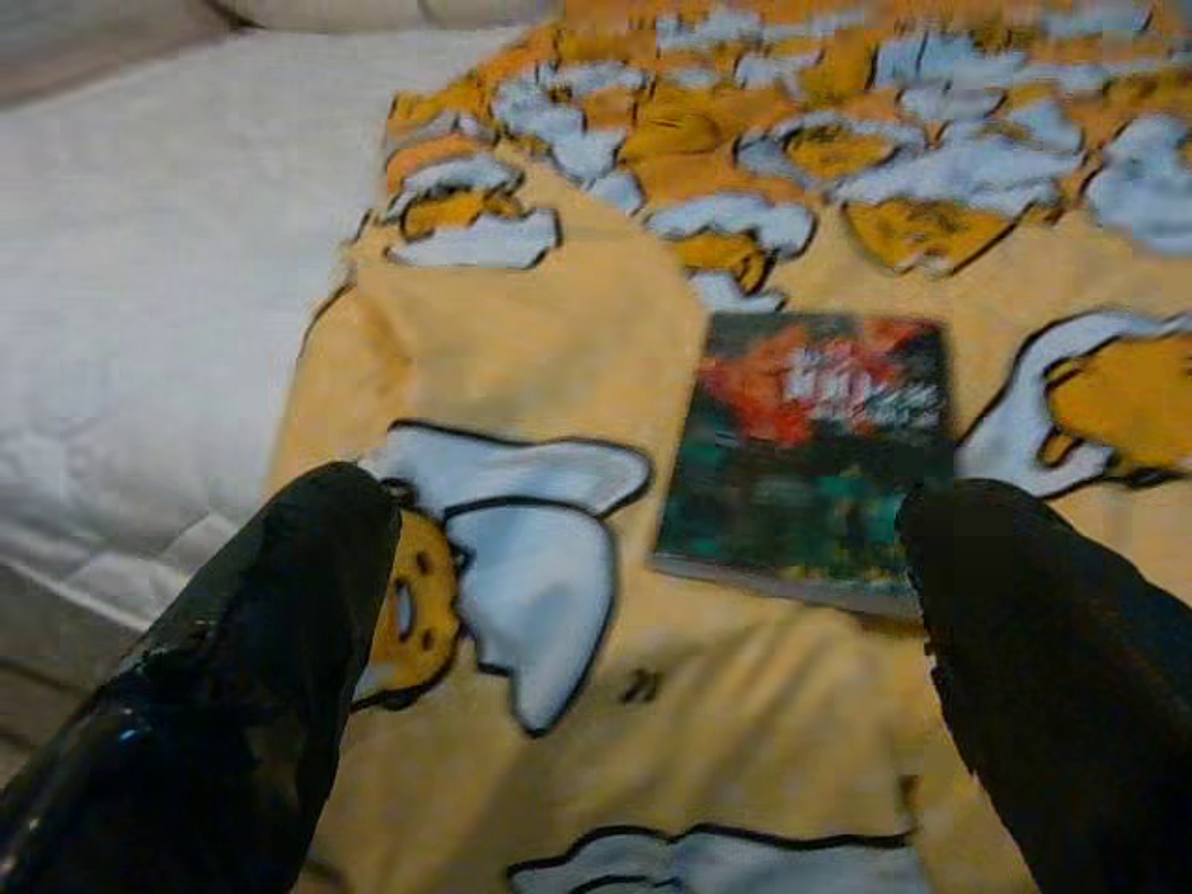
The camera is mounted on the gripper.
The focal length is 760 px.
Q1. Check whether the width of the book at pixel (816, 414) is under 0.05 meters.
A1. No

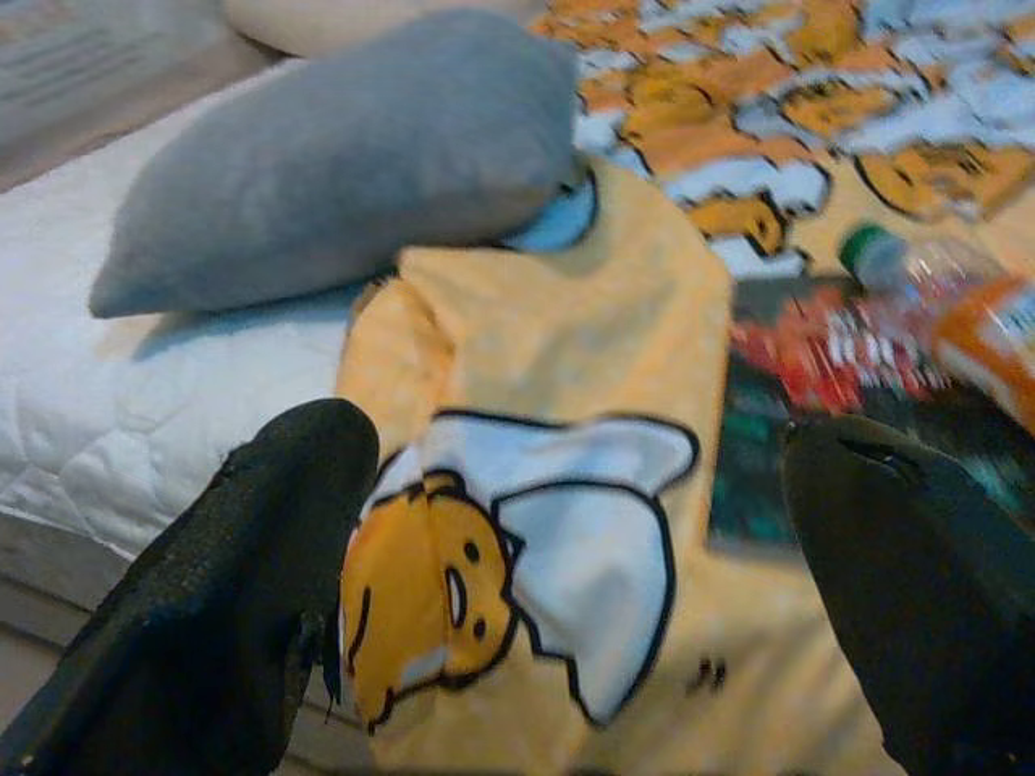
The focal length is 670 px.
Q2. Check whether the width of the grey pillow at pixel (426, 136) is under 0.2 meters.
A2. Yes

